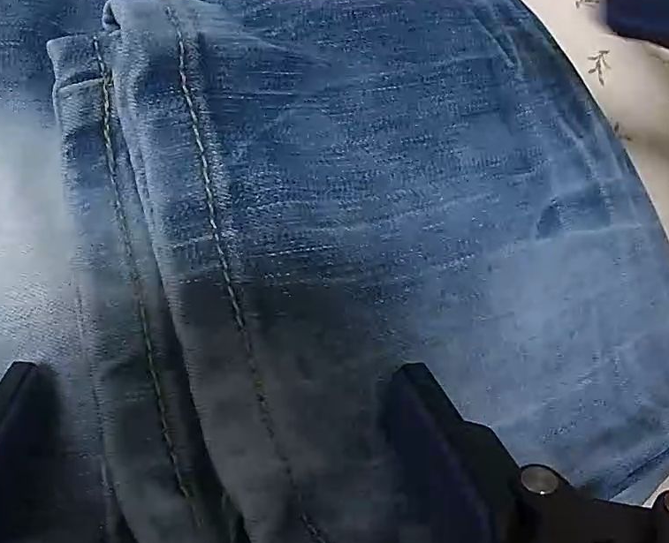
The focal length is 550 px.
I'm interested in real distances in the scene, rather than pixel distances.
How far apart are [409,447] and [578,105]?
134 mm

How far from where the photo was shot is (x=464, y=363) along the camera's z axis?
0.13m

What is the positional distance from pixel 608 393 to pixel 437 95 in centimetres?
10.0

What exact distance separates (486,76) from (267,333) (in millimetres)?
112

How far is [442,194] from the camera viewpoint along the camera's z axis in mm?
148

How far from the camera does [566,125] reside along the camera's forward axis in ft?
0.55

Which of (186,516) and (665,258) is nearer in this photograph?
(186,516)

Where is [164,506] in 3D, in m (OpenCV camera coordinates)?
(-0.030, 0.045, 0.092)

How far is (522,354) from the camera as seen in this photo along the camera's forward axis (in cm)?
13.1

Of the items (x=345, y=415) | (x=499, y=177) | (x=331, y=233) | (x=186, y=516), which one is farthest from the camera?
(x=499, y=177)

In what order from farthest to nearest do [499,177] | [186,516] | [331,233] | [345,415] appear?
[499,177] > [331,233] > [345,415] > [186,516]

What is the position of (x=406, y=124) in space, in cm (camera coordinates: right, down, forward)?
(2.2, -4.3, 15.6)

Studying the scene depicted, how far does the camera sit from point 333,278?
0.13 metres

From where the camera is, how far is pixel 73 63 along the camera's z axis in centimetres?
12.5

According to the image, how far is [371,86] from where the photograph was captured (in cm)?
15.6

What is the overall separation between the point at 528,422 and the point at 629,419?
0.04 m

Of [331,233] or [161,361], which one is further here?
[331,233]

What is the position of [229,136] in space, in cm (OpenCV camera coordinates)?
(-2.6, -3.4, 13.2)

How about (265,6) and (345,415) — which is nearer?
(345,415)

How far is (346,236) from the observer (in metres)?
0.14

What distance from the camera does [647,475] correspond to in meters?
0.12

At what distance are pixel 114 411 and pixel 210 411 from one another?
2.0 centimetres
